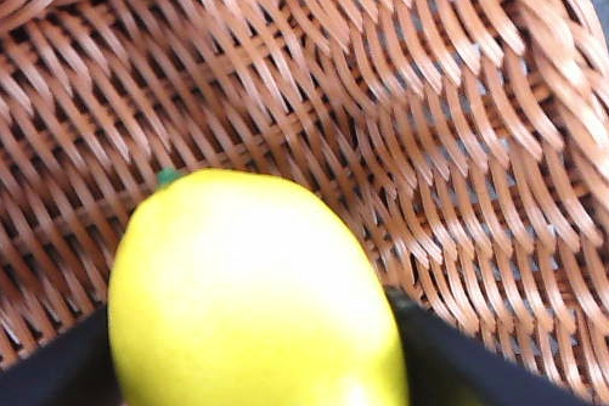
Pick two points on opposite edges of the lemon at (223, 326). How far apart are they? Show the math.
Actual size ≈ 5.3 cm
Opposite edges: (108, 326), (398, 326)
Size in pixels = 398 − 108 = 290 px
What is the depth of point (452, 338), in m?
0.10
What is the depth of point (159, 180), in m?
0.14
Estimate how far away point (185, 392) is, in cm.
9.0
